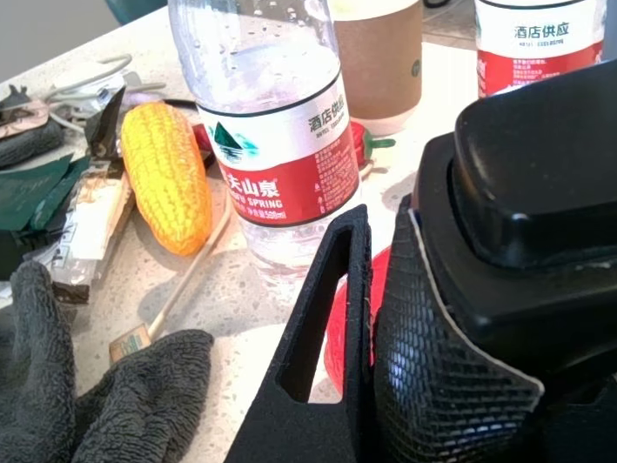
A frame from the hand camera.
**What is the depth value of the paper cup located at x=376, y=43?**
37.6 cm

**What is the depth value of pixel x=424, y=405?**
6.7 cm

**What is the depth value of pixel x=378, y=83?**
39.8 cm

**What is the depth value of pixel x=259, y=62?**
22.5 cm

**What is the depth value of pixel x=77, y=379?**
29.5 cm

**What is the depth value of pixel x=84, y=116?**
51.9 cm

